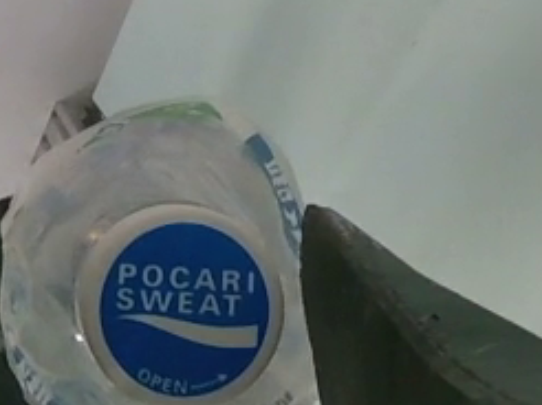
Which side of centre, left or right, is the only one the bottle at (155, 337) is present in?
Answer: left
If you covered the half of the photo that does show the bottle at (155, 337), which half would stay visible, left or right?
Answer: right
